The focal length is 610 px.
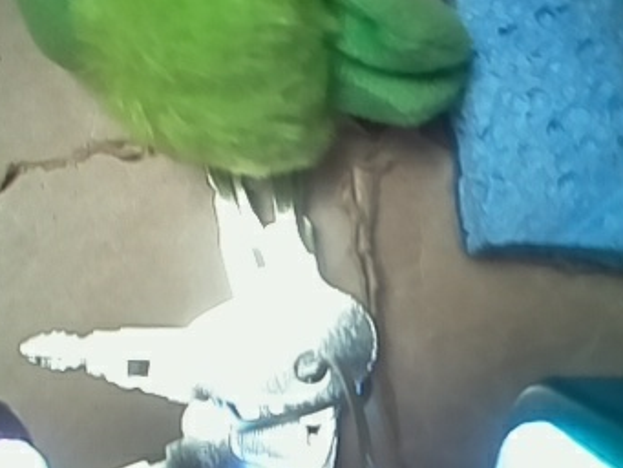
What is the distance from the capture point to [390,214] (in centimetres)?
11.1

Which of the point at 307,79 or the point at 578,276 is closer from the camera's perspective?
the point at 307,79

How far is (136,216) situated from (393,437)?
63 mm

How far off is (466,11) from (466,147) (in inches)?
0.81

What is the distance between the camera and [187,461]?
0.109 metres

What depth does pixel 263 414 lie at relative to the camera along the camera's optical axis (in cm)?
10.7

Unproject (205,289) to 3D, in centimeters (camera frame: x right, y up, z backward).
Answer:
(-2.0, -1.1, -11.3)

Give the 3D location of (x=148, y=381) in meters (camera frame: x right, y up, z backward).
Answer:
(-0.030, -0.028, -0.110)

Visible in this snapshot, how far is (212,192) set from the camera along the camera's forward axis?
0.369 feet

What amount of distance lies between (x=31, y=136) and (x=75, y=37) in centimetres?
3.8

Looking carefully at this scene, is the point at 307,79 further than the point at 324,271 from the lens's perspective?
No

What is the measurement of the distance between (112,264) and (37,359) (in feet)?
0.078

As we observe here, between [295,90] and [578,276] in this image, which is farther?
[578,276]

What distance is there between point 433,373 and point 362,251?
0.025 m

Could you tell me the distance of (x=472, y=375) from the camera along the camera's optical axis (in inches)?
4.28

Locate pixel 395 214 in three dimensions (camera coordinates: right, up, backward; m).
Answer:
(0.015, 0.003, -0.111)

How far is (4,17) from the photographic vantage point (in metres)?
0.117

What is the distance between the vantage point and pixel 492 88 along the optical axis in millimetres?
91

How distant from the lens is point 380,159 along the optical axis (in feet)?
0.356

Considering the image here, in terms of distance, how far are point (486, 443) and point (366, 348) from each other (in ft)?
0.089

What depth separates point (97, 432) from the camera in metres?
0.111
